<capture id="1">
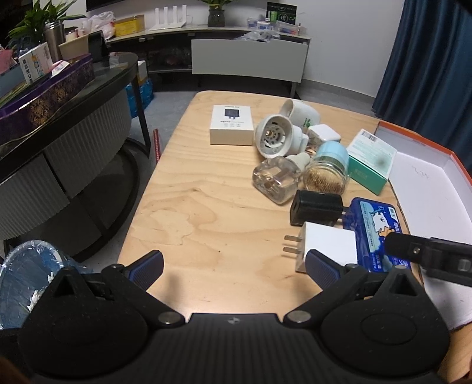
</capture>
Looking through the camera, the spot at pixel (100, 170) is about 50 cm away.
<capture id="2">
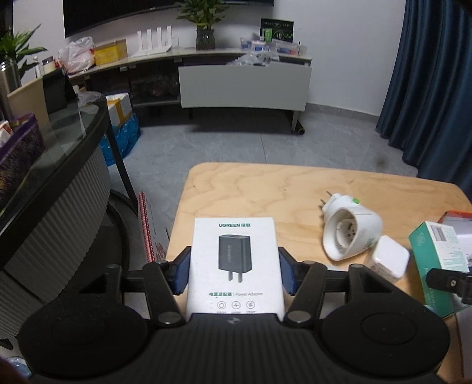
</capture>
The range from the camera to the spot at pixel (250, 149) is 106 cm.
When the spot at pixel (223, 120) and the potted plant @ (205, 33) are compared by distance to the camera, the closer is the potted plant @ (205, 33).
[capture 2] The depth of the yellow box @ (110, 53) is 95 cm.
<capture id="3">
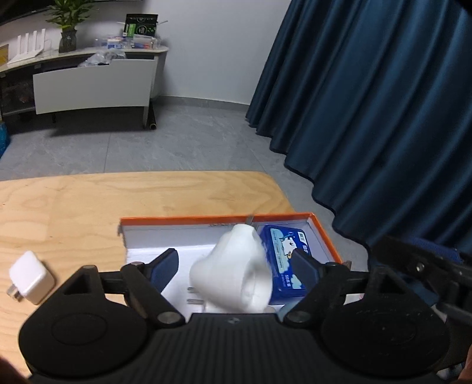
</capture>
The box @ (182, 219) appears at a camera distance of 21 cm.
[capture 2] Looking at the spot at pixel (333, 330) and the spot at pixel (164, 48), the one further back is the spot at pixel (164, 48).
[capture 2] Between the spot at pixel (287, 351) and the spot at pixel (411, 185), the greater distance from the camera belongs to the spot at pixel (411, 185).
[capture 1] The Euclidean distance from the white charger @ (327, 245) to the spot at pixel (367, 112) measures 167 cm.
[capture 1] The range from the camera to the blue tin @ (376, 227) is 18 cm.
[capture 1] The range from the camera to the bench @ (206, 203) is 24 cm.
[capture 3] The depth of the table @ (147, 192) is 29 cm.
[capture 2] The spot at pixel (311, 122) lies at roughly 132 cm from the camera.
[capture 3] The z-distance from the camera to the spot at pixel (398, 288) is 7 cm.
